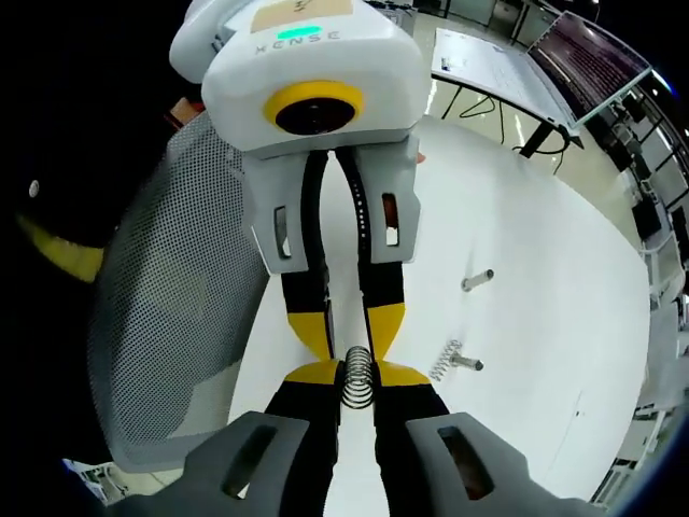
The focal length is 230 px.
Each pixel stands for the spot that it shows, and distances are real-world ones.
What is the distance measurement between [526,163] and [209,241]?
562 mm

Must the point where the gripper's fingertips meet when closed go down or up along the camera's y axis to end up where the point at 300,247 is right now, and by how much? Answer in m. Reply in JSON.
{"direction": "up", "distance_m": 0.070}

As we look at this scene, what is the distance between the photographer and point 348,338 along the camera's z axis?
0.246 meters

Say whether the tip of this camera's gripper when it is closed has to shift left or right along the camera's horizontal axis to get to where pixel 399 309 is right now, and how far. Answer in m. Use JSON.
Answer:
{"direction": "right", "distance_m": 0.021}

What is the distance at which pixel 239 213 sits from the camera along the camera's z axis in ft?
0.776

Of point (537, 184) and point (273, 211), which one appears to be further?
point (537, 184)

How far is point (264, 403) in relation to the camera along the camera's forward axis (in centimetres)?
22.0

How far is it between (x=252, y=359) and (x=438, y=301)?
235 millimetres

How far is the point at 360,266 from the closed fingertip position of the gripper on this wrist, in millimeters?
61

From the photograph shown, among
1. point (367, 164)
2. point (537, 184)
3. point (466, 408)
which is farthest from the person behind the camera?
point (537, 184)

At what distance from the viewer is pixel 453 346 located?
0.242 metres

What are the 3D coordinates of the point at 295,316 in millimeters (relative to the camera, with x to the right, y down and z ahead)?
(-31, 29, 119)

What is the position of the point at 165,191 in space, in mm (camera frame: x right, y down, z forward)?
(-177, -68, 152)

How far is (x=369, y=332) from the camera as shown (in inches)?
4.90

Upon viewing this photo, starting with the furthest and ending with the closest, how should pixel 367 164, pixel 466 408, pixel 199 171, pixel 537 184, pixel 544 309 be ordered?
1. pixel 537 184
2. pixel 544 309
3. pixel 466 408
4. pixel 199 171
5. pixel 367 164

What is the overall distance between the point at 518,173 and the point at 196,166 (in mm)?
499

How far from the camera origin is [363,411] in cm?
22.0

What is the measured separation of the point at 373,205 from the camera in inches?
4.06

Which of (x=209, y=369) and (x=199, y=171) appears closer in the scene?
(x=199, y=171)

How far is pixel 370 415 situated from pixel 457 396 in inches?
4.21

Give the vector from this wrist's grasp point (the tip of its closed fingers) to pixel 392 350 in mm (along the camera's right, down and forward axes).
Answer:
(40, 37, 116)

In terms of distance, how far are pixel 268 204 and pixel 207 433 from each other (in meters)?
0.312

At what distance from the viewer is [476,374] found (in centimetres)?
23.0

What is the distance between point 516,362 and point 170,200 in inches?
17.69

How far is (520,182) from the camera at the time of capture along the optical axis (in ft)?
1.049

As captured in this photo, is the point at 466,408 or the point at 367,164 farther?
the point at 466,408

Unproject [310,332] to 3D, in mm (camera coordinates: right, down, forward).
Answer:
(-24, 39, 122)
